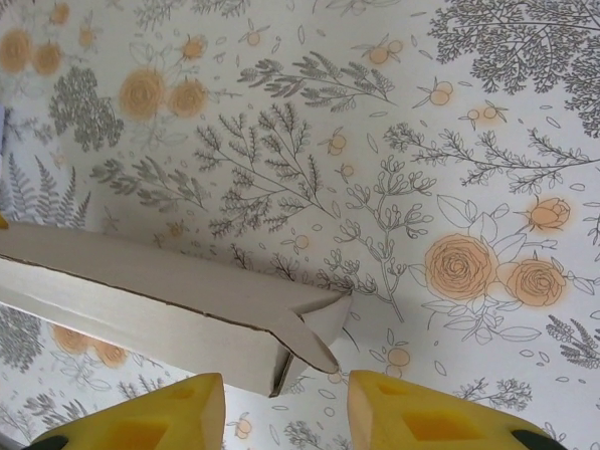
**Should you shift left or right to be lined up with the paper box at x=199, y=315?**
Left.

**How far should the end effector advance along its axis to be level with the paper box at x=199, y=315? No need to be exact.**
4 centimetres.

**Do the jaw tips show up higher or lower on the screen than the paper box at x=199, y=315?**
Lower.

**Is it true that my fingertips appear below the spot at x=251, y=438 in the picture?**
No.

